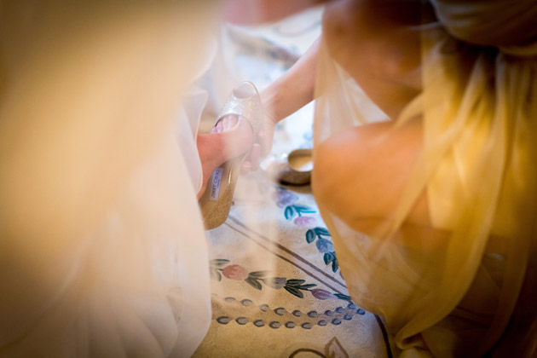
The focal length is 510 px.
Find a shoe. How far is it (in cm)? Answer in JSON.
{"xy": [231, 169], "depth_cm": 75.5}
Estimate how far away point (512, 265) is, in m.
0.526
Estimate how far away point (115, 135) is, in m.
0.510
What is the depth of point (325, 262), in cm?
72.8
